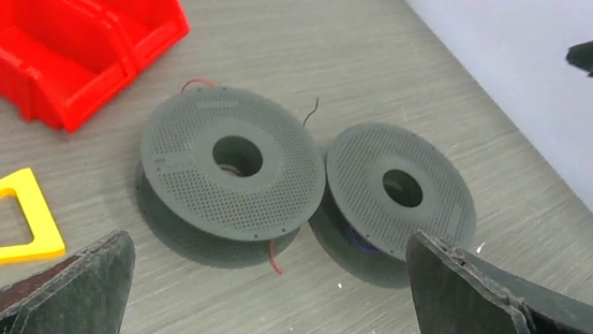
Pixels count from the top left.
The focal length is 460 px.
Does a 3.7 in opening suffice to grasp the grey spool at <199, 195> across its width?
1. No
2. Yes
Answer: 1
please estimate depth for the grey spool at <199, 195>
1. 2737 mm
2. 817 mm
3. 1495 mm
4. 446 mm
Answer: 4
